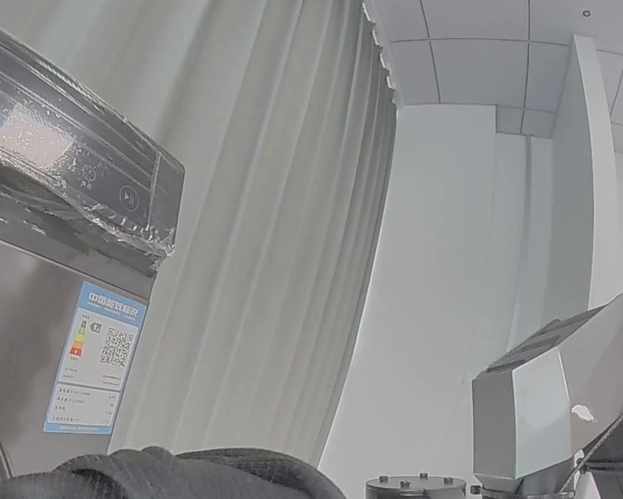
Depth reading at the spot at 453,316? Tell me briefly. Approximately 2.32m.
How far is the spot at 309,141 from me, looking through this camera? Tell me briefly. Approximately 1.51m.
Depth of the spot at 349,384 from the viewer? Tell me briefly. Somewhere near 2.32m.
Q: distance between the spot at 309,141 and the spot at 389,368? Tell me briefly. ~1.44m
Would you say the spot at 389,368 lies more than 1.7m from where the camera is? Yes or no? yes
